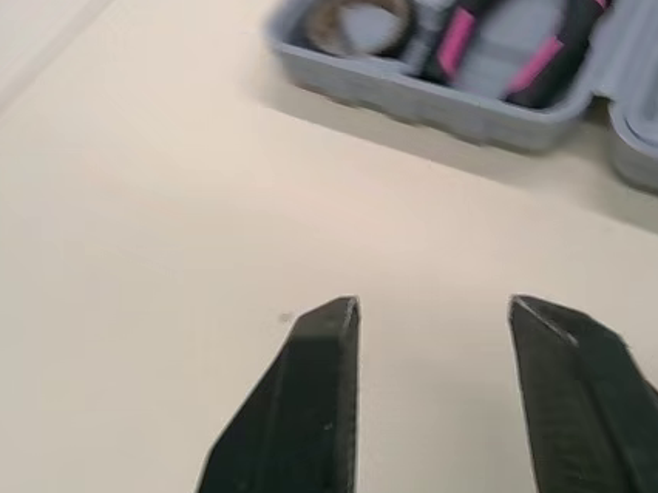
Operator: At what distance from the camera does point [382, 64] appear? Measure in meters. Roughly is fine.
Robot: About 0.22 m.
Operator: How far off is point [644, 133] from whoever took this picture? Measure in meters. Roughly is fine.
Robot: About 0.18 m.
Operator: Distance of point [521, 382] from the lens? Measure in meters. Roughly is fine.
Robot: About 0.09 m.
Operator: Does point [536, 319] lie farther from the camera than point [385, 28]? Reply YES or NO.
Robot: NO.
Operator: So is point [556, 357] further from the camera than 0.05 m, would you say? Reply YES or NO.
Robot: YES.
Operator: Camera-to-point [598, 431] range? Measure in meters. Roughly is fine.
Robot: About 0.06 m.
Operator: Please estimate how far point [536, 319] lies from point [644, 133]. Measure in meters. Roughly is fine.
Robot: About 0.12 m.
